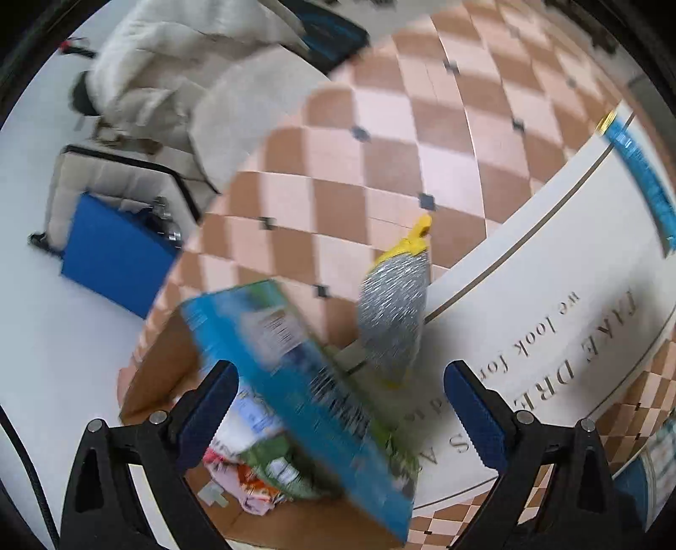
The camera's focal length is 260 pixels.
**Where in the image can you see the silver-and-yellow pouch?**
(395,313)

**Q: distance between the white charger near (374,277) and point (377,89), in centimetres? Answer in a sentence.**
I don't see a white charger.

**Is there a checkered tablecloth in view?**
yep

